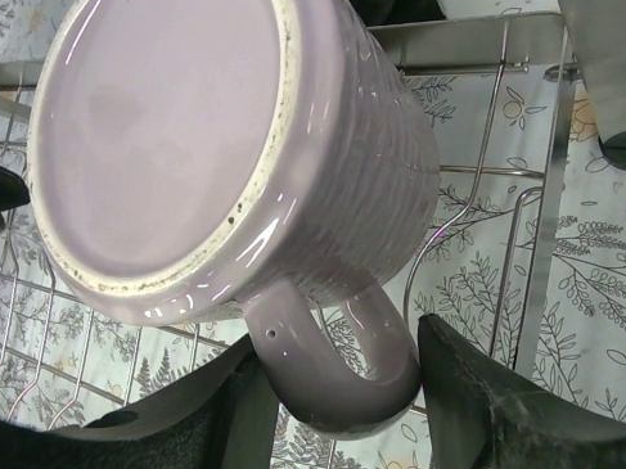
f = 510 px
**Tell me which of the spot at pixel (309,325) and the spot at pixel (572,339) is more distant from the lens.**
spot at pixel (572,339)

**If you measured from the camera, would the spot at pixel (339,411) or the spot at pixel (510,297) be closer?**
spot at pixel (339,411)

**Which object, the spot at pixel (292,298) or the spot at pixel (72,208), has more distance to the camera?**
spot at pixel (72,208)

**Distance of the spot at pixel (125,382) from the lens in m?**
0.314

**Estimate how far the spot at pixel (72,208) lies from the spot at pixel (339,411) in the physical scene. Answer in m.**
0.084

